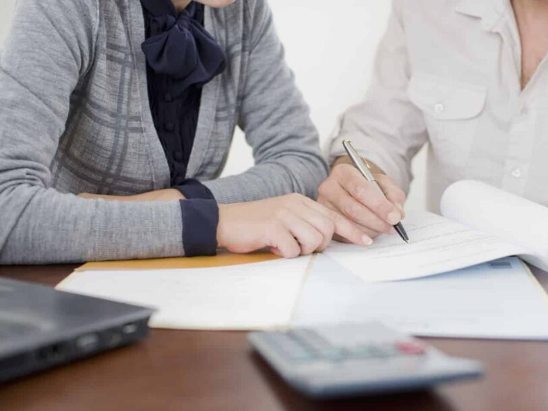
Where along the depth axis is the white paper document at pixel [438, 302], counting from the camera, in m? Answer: 0.887 m
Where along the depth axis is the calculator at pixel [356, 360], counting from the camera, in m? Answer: 0.704 m
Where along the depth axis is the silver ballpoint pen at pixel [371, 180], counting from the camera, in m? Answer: 1.152 m
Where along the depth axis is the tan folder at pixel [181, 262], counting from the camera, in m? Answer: 1.016 m
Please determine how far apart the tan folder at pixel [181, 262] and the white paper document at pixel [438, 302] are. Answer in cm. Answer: 25.7 cm
